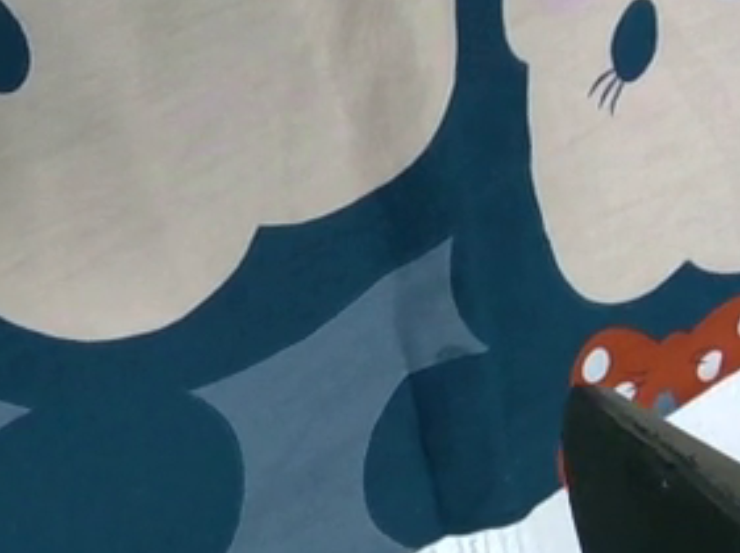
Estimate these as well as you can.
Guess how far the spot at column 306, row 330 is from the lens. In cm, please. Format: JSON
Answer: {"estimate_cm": 23.3}
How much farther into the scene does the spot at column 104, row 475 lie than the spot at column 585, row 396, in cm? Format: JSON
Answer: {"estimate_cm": 7.6}
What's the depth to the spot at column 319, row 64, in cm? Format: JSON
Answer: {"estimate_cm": 20.6}
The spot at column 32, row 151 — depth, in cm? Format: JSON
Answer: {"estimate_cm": 18.3}
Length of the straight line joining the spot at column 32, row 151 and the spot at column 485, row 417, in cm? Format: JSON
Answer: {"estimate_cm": 14.2}
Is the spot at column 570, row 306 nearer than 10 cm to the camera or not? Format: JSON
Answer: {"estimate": false}
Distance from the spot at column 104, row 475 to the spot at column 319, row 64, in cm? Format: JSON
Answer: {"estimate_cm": 10.0}
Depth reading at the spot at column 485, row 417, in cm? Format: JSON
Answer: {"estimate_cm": 27.4}
